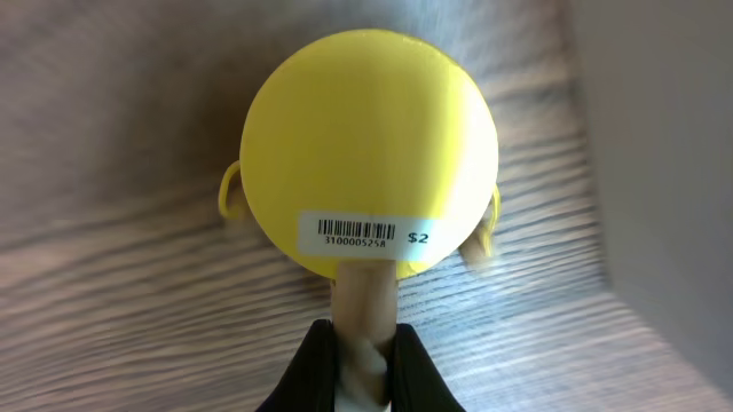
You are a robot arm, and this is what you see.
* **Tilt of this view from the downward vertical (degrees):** 22
